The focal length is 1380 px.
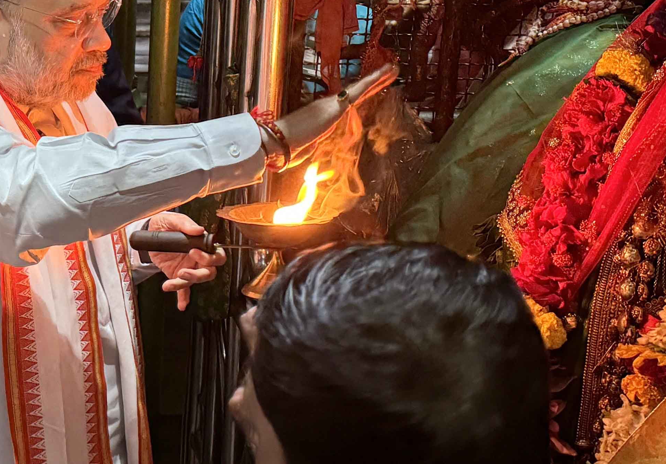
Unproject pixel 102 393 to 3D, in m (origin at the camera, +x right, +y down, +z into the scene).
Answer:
(-0.43, 0.30, 2.59)

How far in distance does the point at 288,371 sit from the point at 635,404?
141cm

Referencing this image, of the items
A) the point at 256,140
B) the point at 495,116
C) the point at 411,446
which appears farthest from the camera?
the point at 495,116

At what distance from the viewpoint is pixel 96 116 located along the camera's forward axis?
2.86 m

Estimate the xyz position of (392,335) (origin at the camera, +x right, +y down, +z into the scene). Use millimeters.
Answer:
(50, 87, 1169)

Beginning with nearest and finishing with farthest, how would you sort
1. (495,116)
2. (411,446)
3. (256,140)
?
1. (411,446)
2. (256,140)
3. (495,116)

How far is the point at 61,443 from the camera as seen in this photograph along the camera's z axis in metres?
2.52

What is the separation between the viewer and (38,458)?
8.23ft

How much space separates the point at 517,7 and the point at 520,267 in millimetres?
1040

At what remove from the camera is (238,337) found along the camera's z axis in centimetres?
315

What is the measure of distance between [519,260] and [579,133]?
0.27m

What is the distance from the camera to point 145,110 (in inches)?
183

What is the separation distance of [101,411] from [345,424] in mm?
1517

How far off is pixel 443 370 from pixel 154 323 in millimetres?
2811

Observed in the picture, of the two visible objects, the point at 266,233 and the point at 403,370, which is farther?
the point at 266,233

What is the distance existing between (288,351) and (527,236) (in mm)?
1563

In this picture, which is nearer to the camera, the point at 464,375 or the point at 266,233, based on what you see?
the point at 464,375

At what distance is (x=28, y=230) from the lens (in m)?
2.18

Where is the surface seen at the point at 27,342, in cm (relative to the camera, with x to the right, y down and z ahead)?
(-55, 20, 247)

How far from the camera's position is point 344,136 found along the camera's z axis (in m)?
2.69

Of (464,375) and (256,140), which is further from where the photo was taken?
(256,140)

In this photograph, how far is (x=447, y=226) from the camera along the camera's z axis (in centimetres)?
305

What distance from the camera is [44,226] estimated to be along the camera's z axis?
85.6 inches
